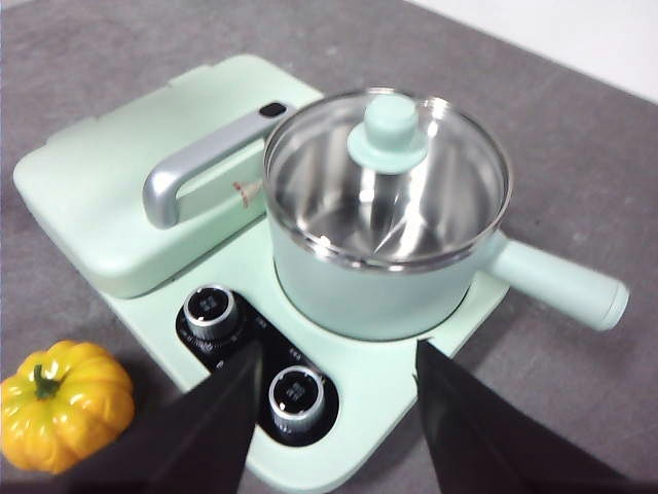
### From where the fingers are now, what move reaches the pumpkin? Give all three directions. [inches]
Left 6.7 inches, down 4.9 inches, forward 5.3 inches

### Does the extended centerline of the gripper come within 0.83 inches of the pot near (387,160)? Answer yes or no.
No

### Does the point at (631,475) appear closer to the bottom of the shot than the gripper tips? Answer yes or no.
Yes

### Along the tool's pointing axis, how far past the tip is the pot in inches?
6.7 inches

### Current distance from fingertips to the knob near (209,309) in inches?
8.1 inches

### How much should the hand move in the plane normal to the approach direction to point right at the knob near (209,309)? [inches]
Left 3.4 inches, down 3.1 inches

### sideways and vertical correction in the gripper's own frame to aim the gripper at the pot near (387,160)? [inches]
Right 1.1 inches, up 0.8 inches

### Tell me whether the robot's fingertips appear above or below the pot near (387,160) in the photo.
Below

